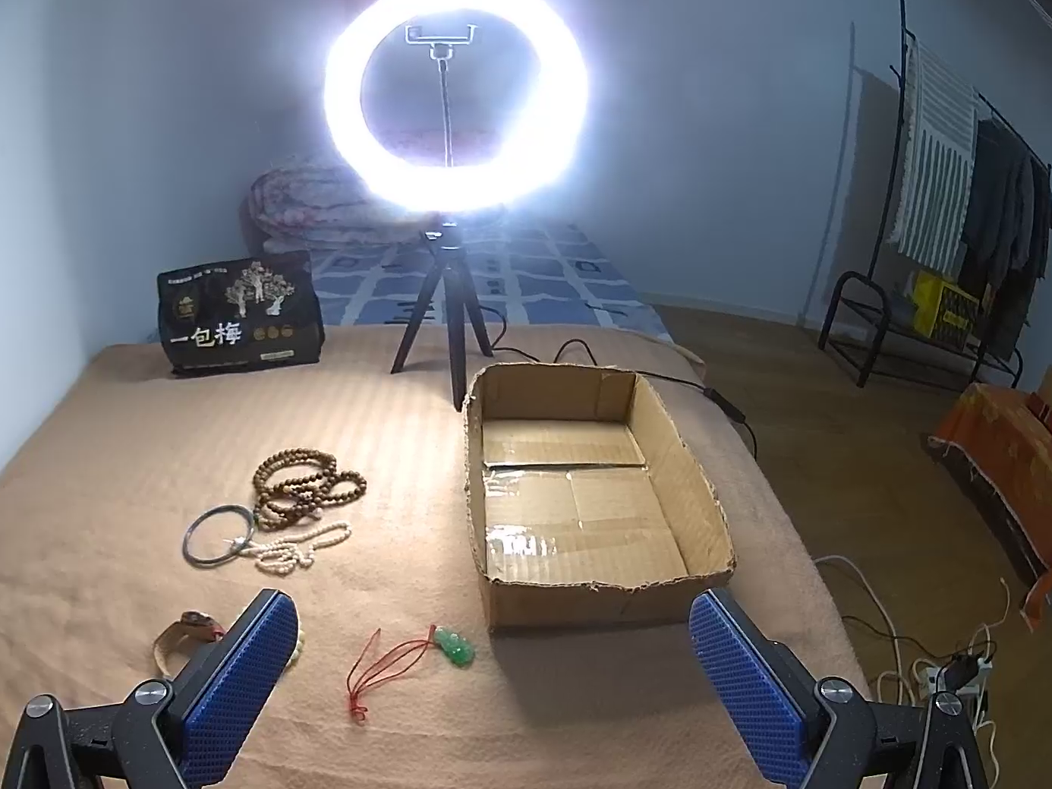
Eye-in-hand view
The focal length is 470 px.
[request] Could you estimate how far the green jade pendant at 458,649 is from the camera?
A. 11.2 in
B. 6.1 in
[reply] A.
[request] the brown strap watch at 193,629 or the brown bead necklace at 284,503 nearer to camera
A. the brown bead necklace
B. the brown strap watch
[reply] B.
